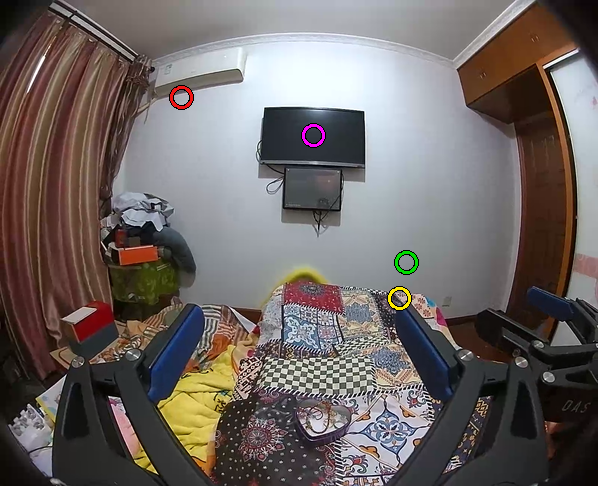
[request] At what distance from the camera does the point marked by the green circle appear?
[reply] About 5.3 ft
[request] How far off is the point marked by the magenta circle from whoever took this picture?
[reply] About 4.8 ft
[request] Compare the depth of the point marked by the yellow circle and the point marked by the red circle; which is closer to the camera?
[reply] The point marked by the yellow circle
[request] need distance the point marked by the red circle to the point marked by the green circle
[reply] About 7.7 ft
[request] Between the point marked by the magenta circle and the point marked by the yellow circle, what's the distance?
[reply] About 3.9 ft
